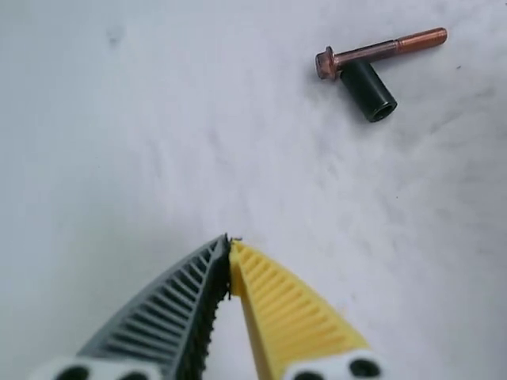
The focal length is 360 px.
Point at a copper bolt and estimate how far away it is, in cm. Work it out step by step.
Location: (329, 63)
Edge pixels: (316, 65), (441, 44)
Size in the image = sqrt((441 - 316)^2 + (65 - 44)^2) = 127 px
Actual size ≈ 7.1 cm
Depth = focal length * actual size / size in the image = 360 * 7.1 / 127 = 20.1 cm
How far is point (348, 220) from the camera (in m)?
0.193
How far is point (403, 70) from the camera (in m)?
0.206
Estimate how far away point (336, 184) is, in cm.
19.9
